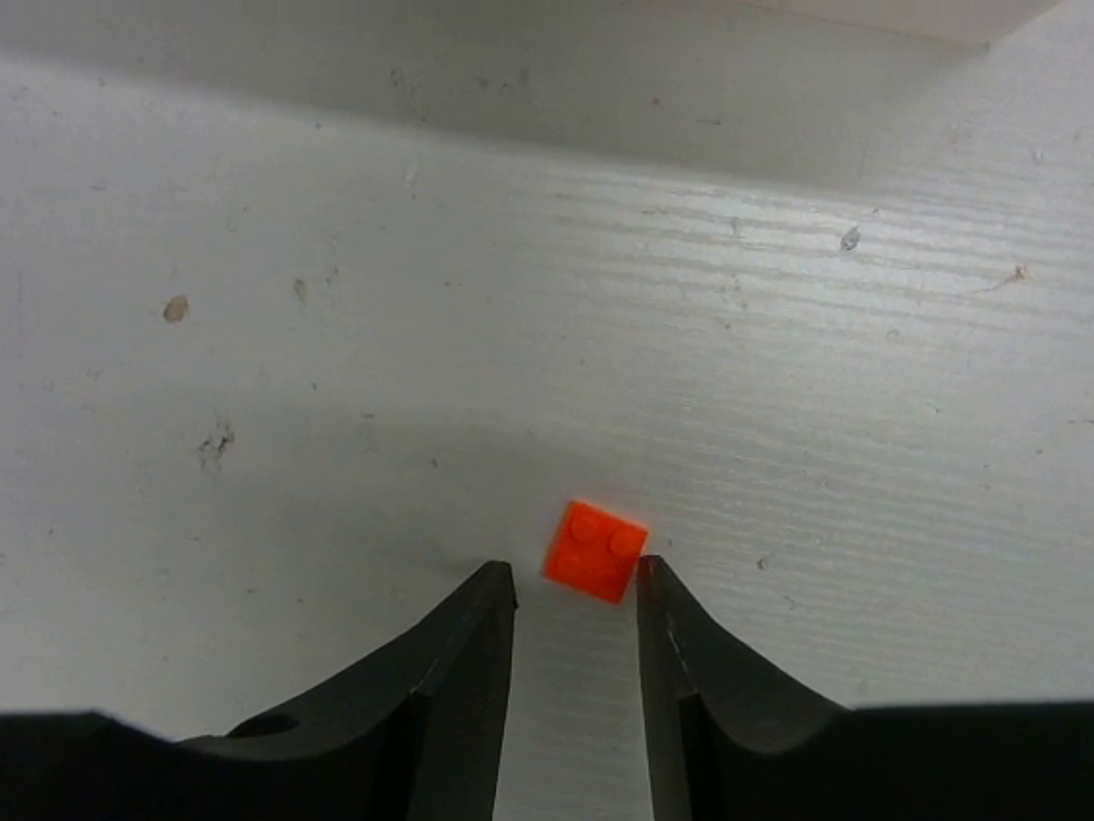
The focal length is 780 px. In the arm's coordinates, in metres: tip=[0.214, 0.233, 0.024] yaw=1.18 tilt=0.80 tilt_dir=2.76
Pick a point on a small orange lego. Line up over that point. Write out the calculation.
Small orange lego: at (594, 552)
Going straight down, the gripper lands at: (575, 571)
Error right in the image ≈ 0.004 m
Error up in the image ≈ 0.004 m
Image right, in the arm's axes = (cos(yaw), sin(yaw)) = (cos(1.18), sin(1.18)) = (0.381, 0.925)
Image up, in the arm's axes = (-sin(yaw), cos(yaw)) = (-0.925, 0.381)
Move = error right · image right + error up · image up = 0.004 · (0.381, 0.925) + 0.004 · (-0.925, 0.381) = (-0.002, 0.005) m
Goal = tip + move = (0.214, 0.233) + (-0.002, 0.005) = (0.212, 0.238) m
Distance to move = √((-0.002)² + 0.005²) = 0.005 m
Lined up already (within 0.02 m)? 0.005 < 0.02, so yes
